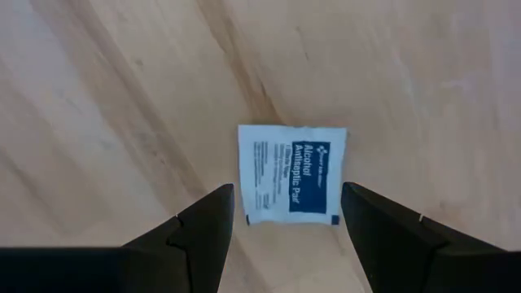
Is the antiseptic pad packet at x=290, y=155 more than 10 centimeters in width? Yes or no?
no

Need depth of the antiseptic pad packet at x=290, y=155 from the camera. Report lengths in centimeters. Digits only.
11.9

